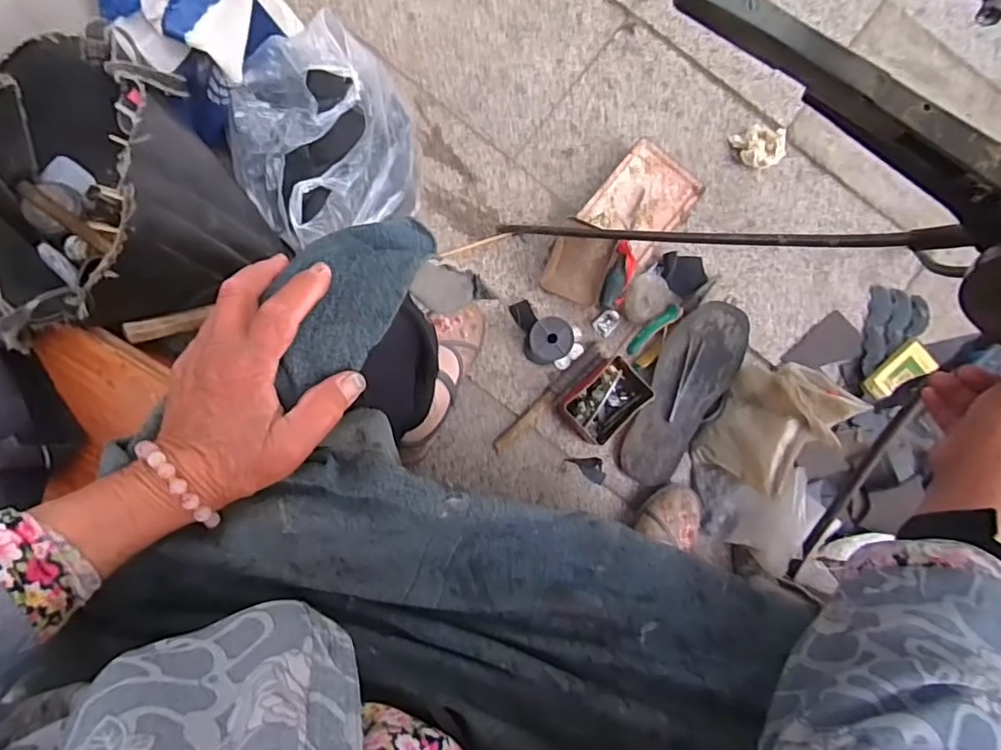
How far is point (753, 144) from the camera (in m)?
0.80
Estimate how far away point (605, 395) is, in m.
0.77
